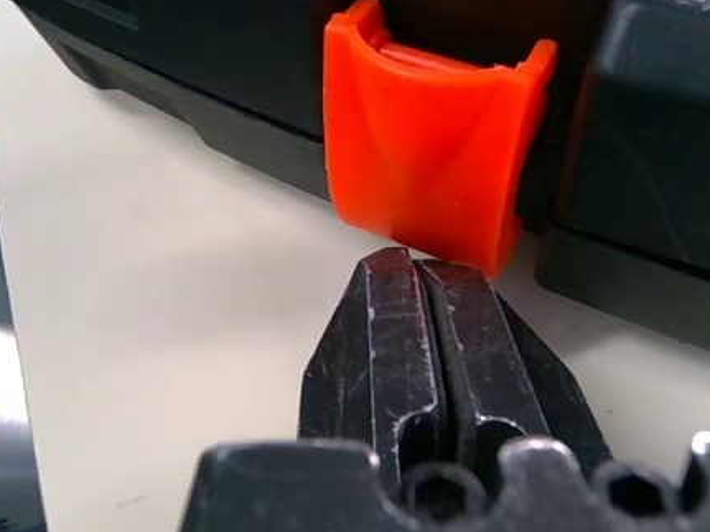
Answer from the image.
Less than 5cm between the lens and the point at (658, 126)?

No.

depth of the point at (705, 30)
Answer in centimeters.

Its depth is about 6.3cm.

How far off is the point at (412, 387) from whoever took this picture in centimeters?

6.4cm or so.

Based on this photo, what's the distance between the point at (190, 35) and the point at (658, 126) in centimeters?

6.8cm or so.

Now find how far the point at (705, 30) is from the point at (669, 284). Answer in centimeters.

Somewhere around 3.9cm.

